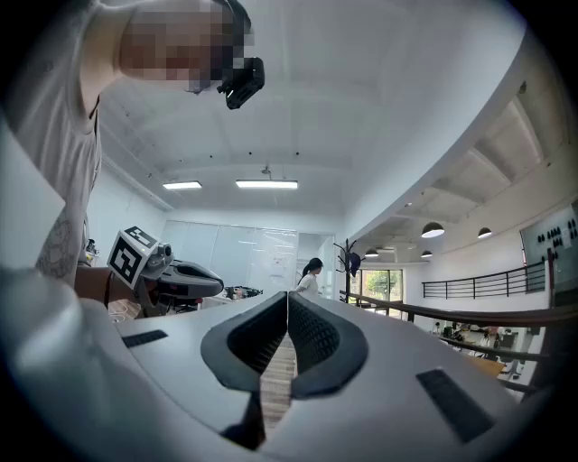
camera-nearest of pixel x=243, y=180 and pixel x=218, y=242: pixel x=243, y=180
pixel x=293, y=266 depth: 10.0 ft
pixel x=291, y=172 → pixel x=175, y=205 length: 12.4 ft
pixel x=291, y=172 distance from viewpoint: 10.0 ft
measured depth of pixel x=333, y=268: 9.5 ft
